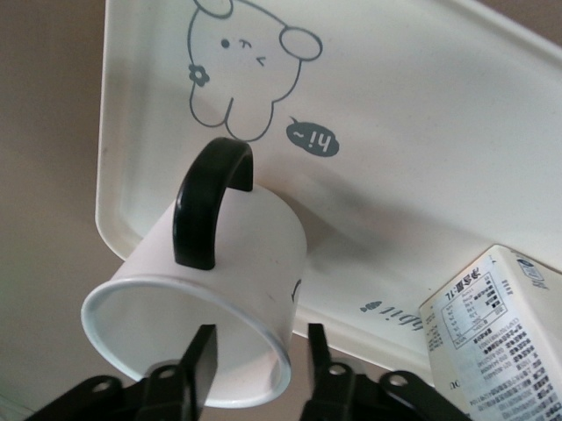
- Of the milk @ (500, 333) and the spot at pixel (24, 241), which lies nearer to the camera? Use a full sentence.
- Of the milk @ (500, 333) and the spot at pixel (24, 241), the shallower in depth is the milk @ (500, 333).
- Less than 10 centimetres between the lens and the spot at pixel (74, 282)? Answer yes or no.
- no
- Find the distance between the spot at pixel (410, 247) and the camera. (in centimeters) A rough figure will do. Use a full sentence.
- The camera sees the spot at pixel (410, 247) at a depth of 20 centimetres.
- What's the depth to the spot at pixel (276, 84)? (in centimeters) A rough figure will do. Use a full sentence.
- The camera is separated from the spot at pixel (276, 84) by 16 centimetres.
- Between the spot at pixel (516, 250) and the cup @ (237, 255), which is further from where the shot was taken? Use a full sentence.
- Between the cup @ (237, 255) and the spot at pixel (516, 250), the one lying at greater depth is the spot at pixel (516, 250).
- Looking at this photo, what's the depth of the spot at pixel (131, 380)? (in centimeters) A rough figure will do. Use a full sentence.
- The depth at the spot at pixel (131, 380) is 38 centimetres.
